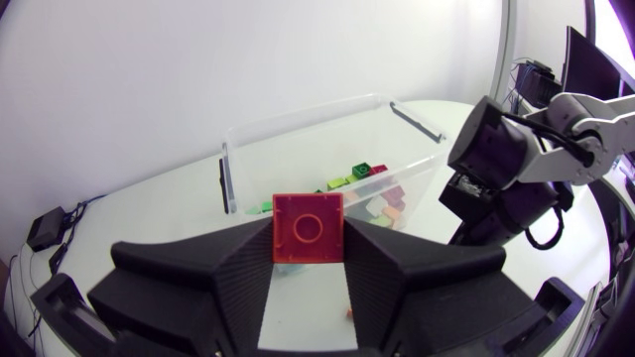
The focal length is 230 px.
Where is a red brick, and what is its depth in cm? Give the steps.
Location: (309, 228)
Endpoints: (307, 193), (307, 263)
Size in pixels = 263 - 193 = 70 px
Real size: about 3.2 cm
Depth = focal length * real size / size in pixels = 230 * 3.2 / 70 = 10.5 cm
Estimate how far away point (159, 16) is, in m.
0.333
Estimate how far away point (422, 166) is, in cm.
22.4
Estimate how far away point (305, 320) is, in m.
0.249
